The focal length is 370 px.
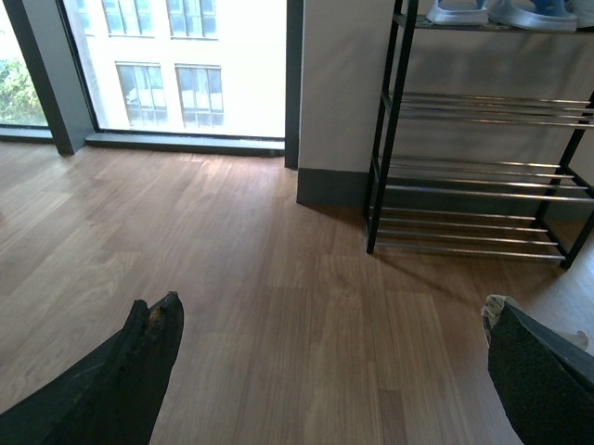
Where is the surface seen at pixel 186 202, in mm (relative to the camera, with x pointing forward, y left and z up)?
(1122, 335, 76)

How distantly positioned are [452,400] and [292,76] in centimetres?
108.0

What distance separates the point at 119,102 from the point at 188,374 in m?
1.291

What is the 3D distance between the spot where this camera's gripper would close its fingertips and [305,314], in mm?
667

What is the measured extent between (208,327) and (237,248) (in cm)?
25.2

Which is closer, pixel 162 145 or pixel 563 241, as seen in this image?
pixel 563 241

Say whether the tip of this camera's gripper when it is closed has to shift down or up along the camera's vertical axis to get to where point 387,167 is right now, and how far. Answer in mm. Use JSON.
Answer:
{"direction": "up", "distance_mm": 158}

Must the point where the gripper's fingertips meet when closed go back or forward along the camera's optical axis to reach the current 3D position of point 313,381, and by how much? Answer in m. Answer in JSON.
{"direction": "forward", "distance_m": 0.531}

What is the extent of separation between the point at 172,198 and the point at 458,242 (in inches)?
32.83

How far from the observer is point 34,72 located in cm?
128.2

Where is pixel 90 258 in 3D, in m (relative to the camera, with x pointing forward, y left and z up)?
(0.900, 0.504, -0.075)

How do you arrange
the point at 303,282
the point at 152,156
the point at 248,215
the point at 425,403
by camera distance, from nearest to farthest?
the point at 425,403 < the point at 303,282 < the point at 248,215 < the point at 152,156

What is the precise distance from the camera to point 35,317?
2.452 ft

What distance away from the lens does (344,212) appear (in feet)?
3.516

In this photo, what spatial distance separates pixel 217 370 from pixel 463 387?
1.391 ft

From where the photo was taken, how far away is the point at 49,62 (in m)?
1.281

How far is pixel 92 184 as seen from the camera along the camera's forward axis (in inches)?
48.29

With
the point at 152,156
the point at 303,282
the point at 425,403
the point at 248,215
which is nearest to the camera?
the point at 425,403

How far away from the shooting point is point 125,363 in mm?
71

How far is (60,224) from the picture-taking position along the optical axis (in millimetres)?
1020

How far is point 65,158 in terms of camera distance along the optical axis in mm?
1388

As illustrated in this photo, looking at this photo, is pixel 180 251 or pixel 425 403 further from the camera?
pixel 180 251

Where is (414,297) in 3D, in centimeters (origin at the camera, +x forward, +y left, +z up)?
(79.1, -25.3, -14.9)

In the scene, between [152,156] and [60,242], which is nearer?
[60,242]

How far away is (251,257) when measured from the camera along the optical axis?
0.901 metres

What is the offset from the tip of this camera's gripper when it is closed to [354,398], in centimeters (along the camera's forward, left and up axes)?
(50.6, -8.6, -26.0)

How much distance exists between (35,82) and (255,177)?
2.831ft
